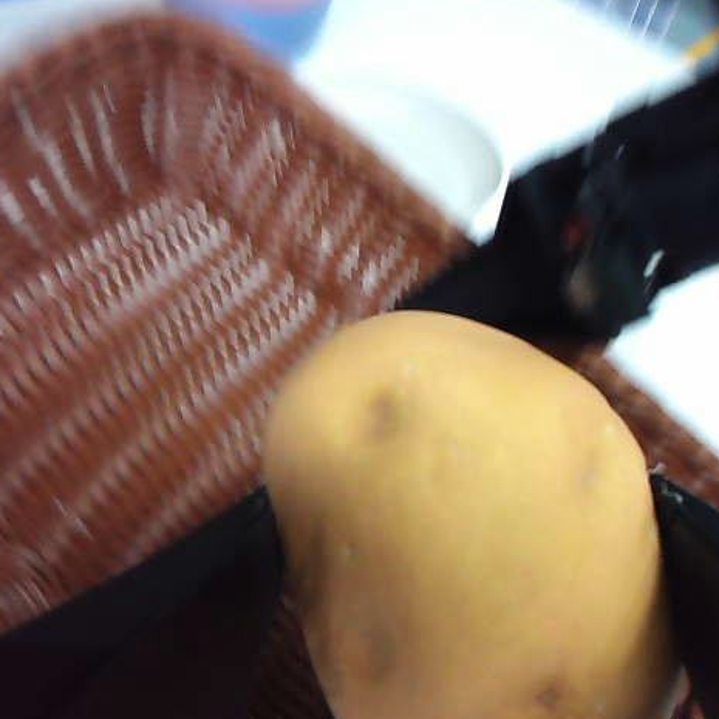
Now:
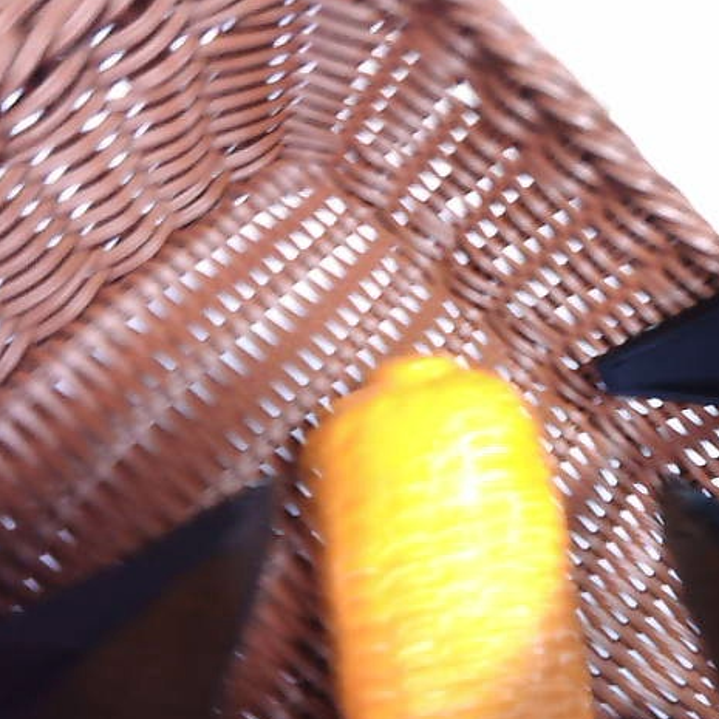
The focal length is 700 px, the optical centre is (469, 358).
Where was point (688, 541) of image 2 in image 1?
on the gripper
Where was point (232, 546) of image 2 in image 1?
on the gripper
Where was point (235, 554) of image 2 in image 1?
on the gripper
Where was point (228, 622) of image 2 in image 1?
on the gripper
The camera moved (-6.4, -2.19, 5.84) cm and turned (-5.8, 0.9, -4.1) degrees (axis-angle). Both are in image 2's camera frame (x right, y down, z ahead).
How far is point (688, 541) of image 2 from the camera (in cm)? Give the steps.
In image 1: it moves with the camera, so can't triangulate
Depth ≈ 11.6 cm
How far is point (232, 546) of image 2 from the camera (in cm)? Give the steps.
In image 1: it moves with the camera, so can't triangulate
Depth ≈ 10.7 cm
